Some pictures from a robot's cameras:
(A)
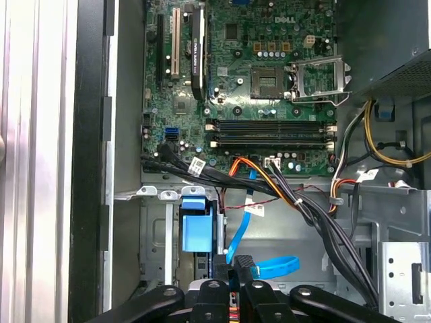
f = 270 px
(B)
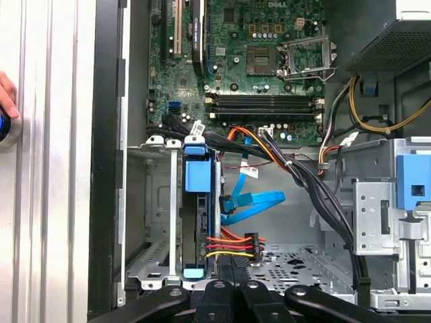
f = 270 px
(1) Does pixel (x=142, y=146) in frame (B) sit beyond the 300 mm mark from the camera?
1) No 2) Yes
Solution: 1)
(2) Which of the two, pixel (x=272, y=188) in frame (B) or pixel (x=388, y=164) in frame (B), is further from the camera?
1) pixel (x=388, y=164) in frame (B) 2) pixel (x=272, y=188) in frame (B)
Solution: 2)
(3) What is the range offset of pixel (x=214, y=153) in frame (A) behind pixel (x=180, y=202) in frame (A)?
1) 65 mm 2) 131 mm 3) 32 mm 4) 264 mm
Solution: 2)
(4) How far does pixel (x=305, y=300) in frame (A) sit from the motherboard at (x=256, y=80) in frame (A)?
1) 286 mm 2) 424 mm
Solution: 1)
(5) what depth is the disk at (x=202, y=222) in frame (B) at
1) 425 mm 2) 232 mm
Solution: 2)
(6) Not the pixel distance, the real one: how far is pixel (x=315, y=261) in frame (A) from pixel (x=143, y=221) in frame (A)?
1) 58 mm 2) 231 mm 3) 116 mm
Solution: 2)
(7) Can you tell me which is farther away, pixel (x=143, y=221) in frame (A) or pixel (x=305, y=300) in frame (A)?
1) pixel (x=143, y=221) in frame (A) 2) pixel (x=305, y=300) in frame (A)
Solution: 1)
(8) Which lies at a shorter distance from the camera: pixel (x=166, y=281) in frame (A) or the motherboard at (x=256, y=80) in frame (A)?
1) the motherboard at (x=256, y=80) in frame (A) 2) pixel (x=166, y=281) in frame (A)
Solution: 2)
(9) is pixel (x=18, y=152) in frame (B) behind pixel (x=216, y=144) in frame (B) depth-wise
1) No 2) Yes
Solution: 2)
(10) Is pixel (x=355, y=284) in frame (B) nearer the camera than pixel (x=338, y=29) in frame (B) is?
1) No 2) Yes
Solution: 2)
